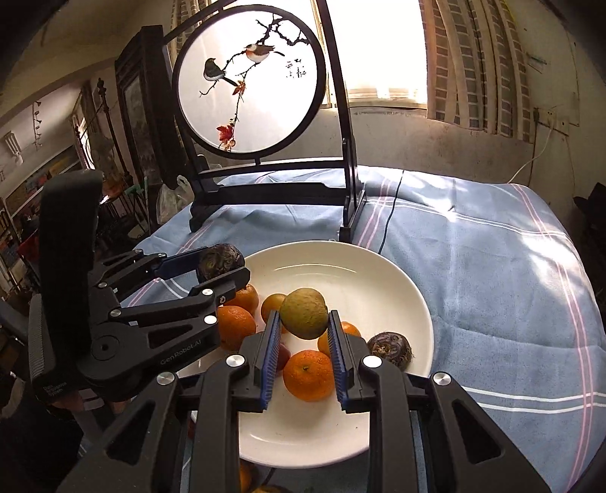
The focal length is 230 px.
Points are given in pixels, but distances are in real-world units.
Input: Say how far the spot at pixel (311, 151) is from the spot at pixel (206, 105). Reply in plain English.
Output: Estimated: 78.9 cm.
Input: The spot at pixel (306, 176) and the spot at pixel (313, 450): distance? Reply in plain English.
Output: 54.7 cm or so.
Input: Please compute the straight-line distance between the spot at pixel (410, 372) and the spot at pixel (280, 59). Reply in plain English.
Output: The distance is about 43.1 cm.
